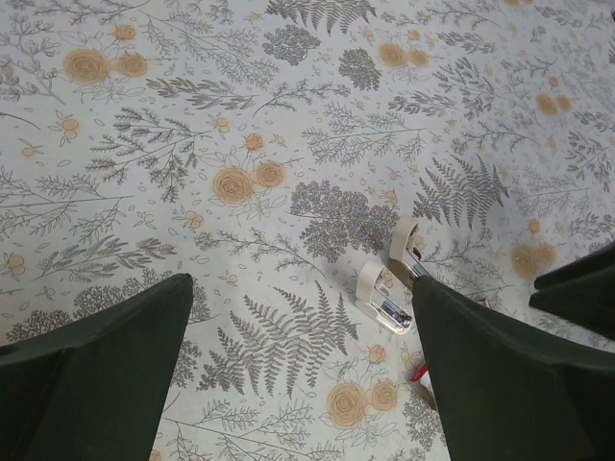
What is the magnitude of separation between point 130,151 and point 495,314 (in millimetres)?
346

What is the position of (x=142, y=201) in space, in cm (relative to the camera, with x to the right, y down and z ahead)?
(-15.3, -3.2, 34.1)

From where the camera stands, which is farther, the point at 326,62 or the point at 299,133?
the point at 326,62

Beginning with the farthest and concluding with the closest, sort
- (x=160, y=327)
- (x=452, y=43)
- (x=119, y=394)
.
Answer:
(x=452, y=43) > (x=160, y=327) > (x=119, y=394)

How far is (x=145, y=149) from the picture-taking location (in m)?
0.355

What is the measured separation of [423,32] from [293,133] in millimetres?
271

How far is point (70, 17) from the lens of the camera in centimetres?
36.7

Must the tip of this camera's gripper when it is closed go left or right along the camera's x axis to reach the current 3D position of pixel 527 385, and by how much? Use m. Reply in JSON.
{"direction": "right", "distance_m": 0.047}

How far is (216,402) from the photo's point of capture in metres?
0.316

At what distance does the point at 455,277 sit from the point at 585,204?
266mm

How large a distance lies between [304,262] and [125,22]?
12.22 inches

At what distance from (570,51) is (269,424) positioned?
0.729 m

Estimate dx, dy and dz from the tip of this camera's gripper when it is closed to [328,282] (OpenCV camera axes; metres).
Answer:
(0.022, 0.029, 0.227)

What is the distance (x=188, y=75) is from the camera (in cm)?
38.9

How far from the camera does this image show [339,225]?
397 millimetres

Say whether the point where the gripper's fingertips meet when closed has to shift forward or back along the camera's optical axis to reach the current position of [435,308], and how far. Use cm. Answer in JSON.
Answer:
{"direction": "back", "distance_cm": 2.4}

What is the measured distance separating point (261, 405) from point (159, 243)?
171 mm

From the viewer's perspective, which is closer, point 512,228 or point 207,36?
point 207,36

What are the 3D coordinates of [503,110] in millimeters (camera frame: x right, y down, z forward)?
(274, -177, 525)

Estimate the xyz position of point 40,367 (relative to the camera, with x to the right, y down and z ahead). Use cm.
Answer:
(-4.8, 2.4, 6.7)

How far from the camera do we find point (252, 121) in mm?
398

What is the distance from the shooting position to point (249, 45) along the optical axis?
0.423 metres

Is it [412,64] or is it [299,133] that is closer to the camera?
[299,133]

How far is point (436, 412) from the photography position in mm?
374

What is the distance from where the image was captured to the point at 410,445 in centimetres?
35.7

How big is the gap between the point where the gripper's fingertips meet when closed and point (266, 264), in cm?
21.6

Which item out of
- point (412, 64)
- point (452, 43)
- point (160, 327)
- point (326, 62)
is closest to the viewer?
point (160, 327)
